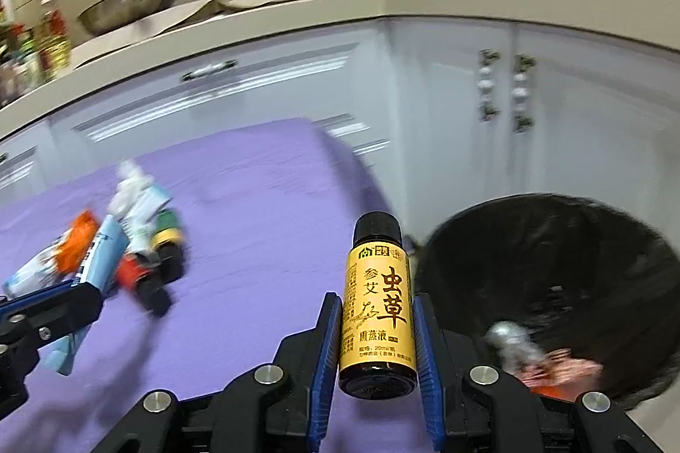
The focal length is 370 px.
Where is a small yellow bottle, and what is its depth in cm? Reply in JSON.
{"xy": [378, 308], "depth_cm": 11.2}
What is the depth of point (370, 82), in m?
0.845
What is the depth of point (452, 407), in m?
0.071
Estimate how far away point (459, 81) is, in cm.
64.2
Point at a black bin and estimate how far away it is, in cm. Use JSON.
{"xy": [616, 260], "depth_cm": 35.5}
